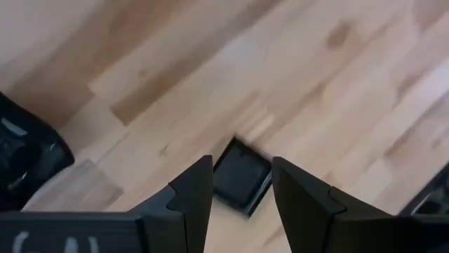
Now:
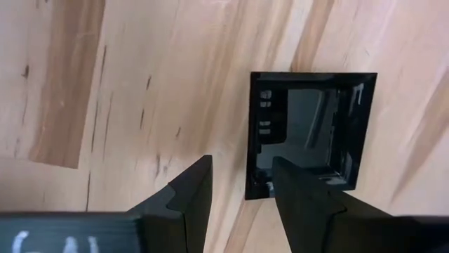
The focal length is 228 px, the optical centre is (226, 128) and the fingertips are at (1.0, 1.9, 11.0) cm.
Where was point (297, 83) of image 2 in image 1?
[251, 151]
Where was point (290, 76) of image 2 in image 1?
[249, 148]
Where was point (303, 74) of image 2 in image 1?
[254, 152]
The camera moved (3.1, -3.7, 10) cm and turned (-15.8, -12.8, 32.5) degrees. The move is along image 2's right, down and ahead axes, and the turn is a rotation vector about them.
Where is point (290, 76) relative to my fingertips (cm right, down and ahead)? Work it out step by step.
In image 1: (249, 148)
Lens distortion: small, but there's too little parallax to triangulate reliably
Depth by eye ≈ 10.7 cm
Right of the camera = (x - centre x) * depth / focal length = (290 - 226) * 10.7 / 228 = 3.0 cm
Down from the camera = (y - centre y) * depth / focal length = (76 - 128) * 10.7 / 228 = -2.4 cm
From the fingertips = (right, down, depth) - fingertips = (3.0, -2.4, 10.7) - (1.0, 1.9, 11.0) = (2.0, -4.3, -0.3) cm
Between the fingers? no
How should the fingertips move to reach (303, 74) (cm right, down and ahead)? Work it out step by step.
In image 1: (254, 152)
Lens distortion: small, but there's too little parallax to triangulate reliably
Depth by eye ≈ 10.8 cm
Right of the camera = (x - centre x) * depth / focal length = (303 - 226) * 10.8 / 228 = 3.6 cm
Down from the camera = (y - centre y) * depth / focal length = (74 - 128) * 10.8 / 228 = -2.6 cm
From the fingertips = (right, down, depth) - fingertips = (3.6, -2.6, 10.8) - (1.0, 1.9, 11.0) = (2.6, -4.5, -0.2) cm
Between the fingers? no
